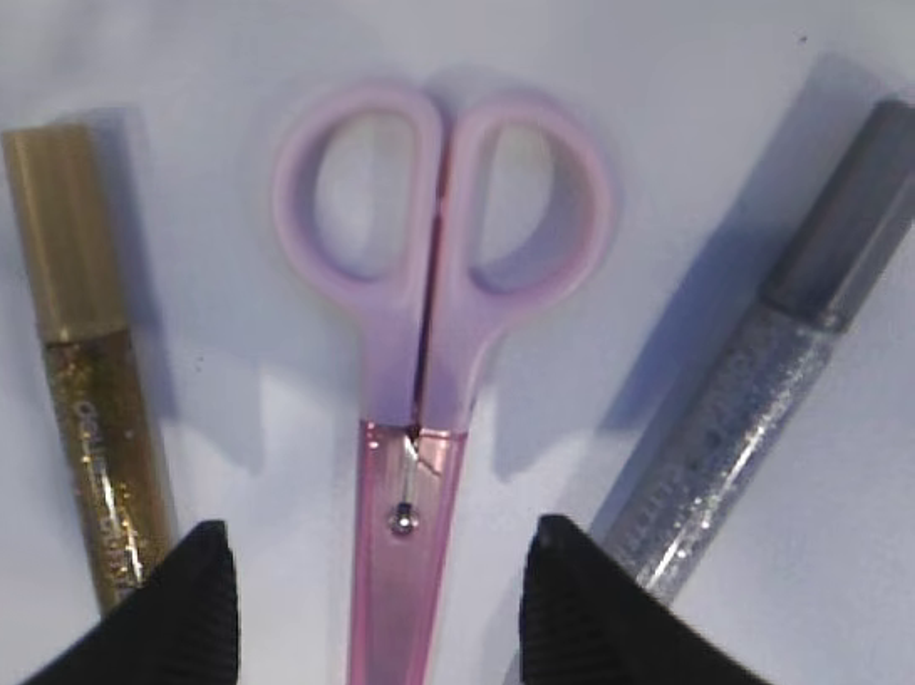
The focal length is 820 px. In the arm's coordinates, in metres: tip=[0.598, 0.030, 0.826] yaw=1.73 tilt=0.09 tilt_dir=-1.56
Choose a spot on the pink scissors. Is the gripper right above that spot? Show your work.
Pink scissors: pixel (421, 384)
Going straight down, the gripper lands at: (384, 458)
Gap right in the picture: about 0.006 m
Gap up in the picture: about 0.013 m
Picture right, in the arm's axes = (cos(yaw), sin(yaw)) = (cos(1.73), sin(1.73)) = (-0.159, 0.987)
Picture up, in the arm's axes = (-sin(yaw), cos(yaw)) = (-0.987, -0.159)
Move = gap right * picture right + gap up * picture up = 0.006 * (-0.159, 0.987) + 0.013 * (-0.987, -0.159) = (-0.014, 0.004) m
Target = tip + move = (0.598, 0.030) + (-0.014, 0.004) = (0.584, 0.034) m
Distance to move = sqrt((-0.014)^2 + 0.004^2) = 0.015 m
Lined up (within 0.02 m)? 0.015 < 0.02, so yes
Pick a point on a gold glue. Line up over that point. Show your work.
Gold glue: pixel (96, 419)
Going straight down, the gripper lands at: (384, 458)
Gap right in the picture: about -0.047 m
Gap up in the picture: about 0.010 m
Picture right, in the arm's axes = (cos(yaw), sin(yaw)) = (cos(1.73), sin(1.73)) = (-0.159, 0.987)
Picture up, in the arm's axes = (-sin(yaw), cos(yaw)) = (-0.987, -0.159)
Move = gap right * picture right + gap up * picture up = -0.047 * (-0.159, 0.987) + 0.010 * (-0.987, -0.159) = (-0.002, -0.048) m
Target = tip + move = (0.598, 0.030) + (-0.002, -0.048) = (0.596, -0.018) m
Distance to move = sqrt((-0.002)^2 + (-0.048)^2) = 0.048 m
Already lined up (within 0.02 m)? 0.048 >= 0.02, so no
